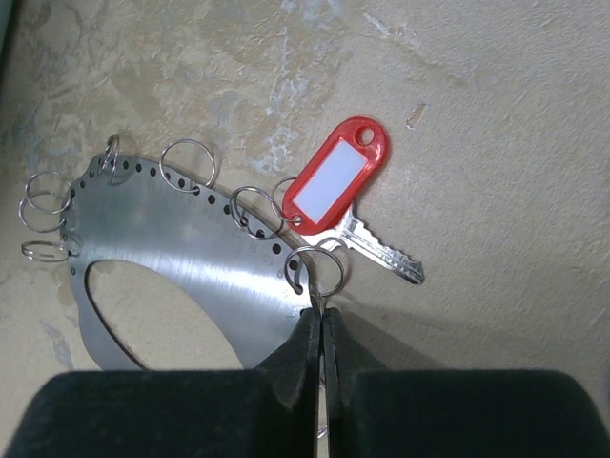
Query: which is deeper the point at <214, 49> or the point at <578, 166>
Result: The point at <214, 49>.
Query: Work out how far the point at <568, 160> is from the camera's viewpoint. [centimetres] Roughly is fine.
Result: Around 12 cm.
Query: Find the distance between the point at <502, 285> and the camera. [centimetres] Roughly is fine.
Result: Around 13 cm.
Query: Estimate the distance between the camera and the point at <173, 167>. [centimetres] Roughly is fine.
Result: Around 20 cm.
